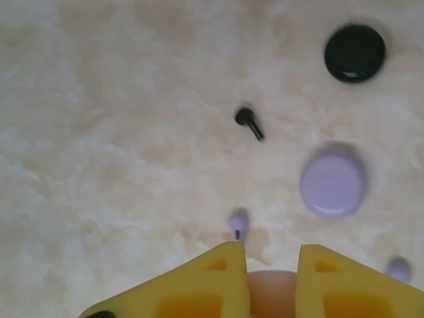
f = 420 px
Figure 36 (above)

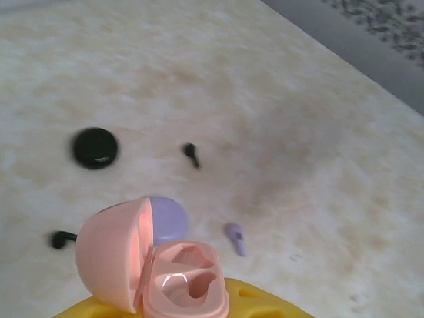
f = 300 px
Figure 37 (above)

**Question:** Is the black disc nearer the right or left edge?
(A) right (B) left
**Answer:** (B)

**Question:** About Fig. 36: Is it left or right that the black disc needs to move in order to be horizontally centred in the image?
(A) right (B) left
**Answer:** (B)

